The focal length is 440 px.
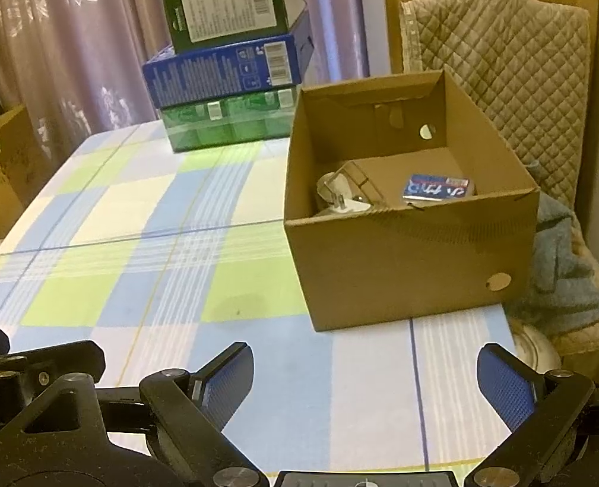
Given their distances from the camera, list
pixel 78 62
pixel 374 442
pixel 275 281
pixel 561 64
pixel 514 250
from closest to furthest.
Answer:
pixel 374 442, pixel 514 250, pixel 275 281, pixel 561 64, pixel 78 62

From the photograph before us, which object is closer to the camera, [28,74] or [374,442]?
[374,442]

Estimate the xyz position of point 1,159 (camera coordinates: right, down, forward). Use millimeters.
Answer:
(-989, -267, 1203)

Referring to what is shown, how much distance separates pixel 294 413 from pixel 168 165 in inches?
22.49

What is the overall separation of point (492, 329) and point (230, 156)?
54.1 centimetres

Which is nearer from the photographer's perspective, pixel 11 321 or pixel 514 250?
pixel 514 250

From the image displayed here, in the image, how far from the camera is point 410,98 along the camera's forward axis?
59.8 cm

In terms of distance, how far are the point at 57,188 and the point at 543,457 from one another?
0.963m

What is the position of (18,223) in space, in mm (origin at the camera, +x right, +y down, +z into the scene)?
(-569, -40, 766)

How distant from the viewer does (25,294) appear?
1.897ft

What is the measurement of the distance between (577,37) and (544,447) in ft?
3.168

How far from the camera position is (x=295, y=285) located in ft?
1.593

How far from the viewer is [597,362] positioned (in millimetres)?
702

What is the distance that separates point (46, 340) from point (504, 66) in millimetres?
931

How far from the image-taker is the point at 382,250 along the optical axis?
359mm

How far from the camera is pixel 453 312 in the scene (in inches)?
15.90

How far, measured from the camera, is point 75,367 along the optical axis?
6.49 inches

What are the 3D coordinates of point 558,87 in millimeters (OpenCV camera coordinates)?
(540, -337, 788)

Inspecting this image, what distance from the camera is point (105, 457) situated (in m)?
0.061

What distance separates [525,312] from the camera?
28.24 inches

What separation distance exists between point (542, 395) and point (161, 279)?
0.514 m

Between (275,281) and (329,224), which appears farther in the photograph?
(275,281)

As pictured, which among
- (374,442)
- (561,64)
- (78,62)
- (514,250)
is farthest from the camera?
(78,62)
